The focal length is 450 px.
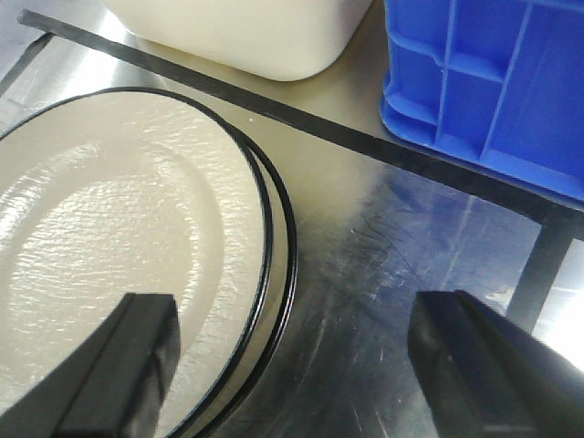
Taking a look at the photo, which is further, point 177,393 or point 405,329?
point 405,329

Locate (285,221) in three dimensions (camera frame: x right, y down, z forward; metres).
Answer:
(-0.003, 0.009, 0.249)

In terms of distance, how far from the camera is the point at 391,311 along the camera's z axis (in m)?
0.274

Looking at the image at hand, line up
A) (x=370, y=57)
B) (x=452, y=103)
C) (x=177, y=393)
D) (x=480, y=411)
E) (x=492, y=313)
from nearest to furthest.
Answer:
1. (x=480, y=411)
2. (x=492, y=313)
3. (x=177, y=393)
4. (x=452, y=103)
5. (x=370, y=57)

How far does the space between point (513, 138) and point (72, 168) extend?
10.97 inches

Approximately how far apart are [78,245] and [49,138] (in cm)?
7.5

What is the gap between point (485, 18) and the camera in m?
0.208

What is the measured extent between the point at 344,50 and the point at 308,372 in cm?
24.3

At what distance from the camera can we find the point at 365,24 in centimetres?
36.4

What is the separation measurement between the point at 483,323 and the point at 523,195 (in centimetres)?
22.1

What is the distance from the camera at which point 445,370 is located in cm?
8.9

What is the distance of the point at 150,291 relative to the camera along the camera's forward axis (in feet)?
0.858

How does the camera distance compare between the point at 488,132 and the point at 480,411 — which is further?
the point at 488,132

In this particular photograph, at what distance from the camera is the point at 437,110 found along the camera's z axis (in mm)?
286

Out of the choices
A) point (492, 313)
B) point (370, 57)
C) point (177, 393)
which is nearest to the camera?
point (492, 313)

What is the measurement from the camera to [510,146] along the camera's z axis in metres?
0.278

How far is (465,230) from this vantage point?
0.933 ft

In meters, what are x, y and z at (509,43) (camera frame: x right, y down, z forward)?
(0.102, -0.076, 0.212)

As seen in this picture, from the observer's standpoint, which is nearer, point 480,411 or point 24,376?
point 480,411

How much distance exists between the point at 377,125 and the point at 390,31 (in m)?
0.083

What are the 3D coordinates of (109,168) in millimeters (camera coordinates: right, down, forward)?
(-118, -24, 297)

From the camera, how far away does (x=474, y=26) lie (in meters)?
0.216

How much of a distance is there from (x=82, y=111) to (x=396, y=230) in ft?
0.714
